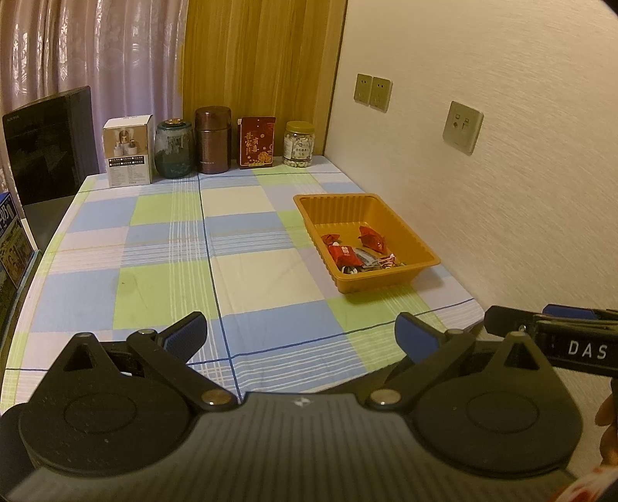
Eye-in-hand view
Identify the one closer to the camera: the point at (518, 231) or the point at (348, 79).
The point at (518, 231) sits closer.
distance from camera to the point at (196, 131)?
The point at (196, 131) sits about 0.769 m away.
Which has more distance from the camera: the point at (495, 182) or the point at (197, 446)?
Farther: the point at (495, 182)
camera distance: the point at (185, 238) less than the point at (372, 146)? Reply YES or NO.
YES.
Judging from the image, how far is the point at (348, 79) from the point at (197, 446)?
About 0.977 m apart.
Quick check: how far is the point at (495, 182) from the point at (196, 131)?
Approximately 0.777 m.
